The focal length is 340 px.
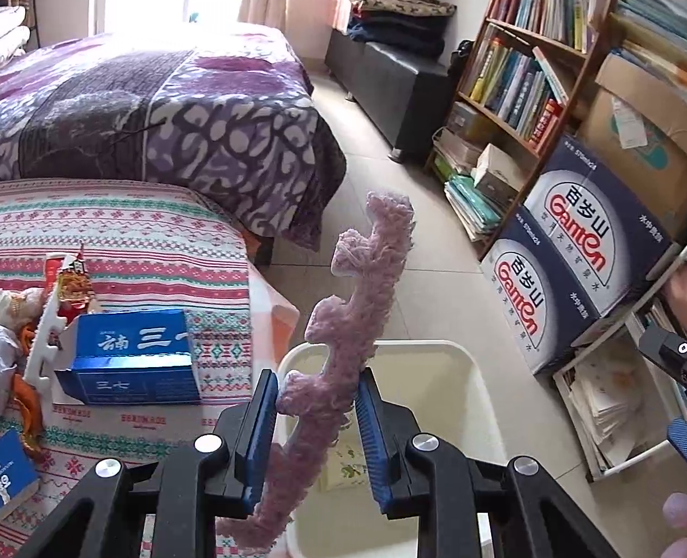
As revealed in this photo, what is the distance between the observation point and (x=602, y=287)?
0.55m

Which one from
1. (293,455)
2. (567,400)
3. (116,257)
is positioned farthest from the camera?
(567,400)

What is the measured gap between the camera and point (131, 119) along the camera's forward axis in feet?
1.32

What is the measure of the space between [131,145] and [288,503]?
525 mm

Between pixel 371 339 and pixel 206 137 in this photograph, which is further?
pixel 206 137

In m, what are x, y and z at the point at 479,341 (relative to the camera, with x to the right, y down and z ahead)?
(0.320, 0.142, 0.734)

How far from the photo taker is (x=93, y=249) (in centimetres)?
30.4

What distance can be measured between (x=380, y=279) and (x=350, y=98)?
1839mm

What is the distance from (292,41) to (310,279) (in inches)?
81.96

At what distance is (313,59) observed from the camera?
6.717ft

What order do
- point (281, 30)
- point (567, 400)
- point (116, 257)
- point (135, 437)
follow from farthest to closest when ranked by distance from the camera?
point (281, 30) > point (567, 400) > point (116, 257) > point (135, 437)

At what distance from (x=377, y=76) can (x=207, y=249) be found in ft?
4.10

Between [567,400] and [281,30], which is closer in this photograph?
[567,400]

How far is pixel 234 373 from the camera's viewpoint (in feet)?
0.88

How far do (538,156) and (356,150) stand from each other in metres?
0.71

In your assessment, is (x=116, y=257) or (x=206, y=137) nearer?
(x=116, y=257)

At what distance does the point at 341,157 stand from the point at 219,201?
0.23m

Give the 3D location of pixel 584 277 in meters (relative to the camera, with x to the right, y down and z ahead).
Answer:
(0.523, -0.012, 0.591)

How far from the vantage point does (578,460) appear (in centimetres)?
56.4

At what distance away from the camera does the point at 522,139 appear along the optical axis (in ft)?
2.50

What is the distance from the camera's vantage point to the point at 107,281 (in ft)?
0.94

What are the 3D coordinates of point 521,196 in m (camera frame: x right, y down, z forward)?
(0.466, -0.218, 0.773)

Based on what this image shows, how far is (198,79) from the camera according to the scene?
0.51 metres
